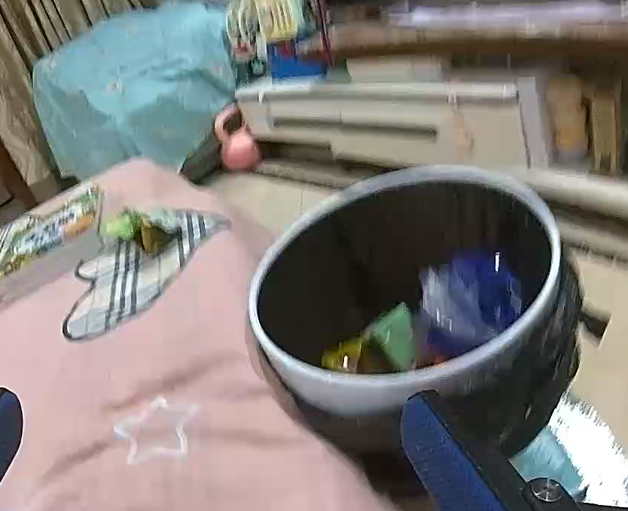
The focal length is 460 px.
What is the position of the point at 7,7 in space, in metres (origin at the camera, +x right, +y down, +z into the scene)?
(-1.553, -1.372, 1.820)

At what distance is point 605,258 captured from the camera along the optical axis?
865 millimetres

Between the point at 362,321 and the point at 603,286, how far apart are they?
27.22 inches

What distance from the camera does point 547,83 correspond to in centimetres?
90.3

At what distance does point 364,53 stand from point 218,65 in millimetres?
764

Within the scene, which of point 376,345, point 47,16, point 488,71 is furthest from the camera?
point 47,16

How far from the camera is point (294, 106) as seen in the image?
1.52 m

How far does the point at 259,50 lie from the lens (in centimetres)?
164.3

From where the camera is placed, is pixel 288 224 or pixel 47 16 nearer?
pixel 288 224

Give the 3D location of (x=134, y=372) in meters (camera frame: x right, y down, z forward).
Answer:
(-0.126, 0.085, 0.308)

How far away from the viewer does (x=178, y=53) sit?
1678mm

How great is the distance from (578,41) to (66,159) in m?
2.22

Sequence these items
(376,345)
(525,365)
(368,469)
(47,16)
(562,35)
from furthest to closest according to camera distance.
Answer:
1. (47,16)
2. (562,35)
3. (376,345)
4. (368,469)
5. (525,365)

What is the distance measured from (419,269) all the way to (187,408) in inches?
8.58

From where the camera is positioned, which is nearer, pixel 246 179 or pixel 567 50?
pixel 567 50

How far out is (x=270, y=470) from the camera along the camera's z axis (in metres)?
0.22

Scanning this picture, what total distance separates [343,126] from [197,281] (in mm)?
1126

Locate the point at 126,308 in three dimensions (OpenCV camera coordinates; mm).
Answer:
(-164, 48, 385)

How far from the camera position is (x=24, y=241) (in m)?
0.56

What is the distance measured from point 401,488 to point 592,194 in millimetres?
924

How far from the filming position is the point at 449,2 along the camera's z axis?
1081 mm

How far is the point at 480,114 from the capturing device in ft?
3.36

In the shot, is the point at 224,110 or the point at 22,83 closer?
the point at 224,110
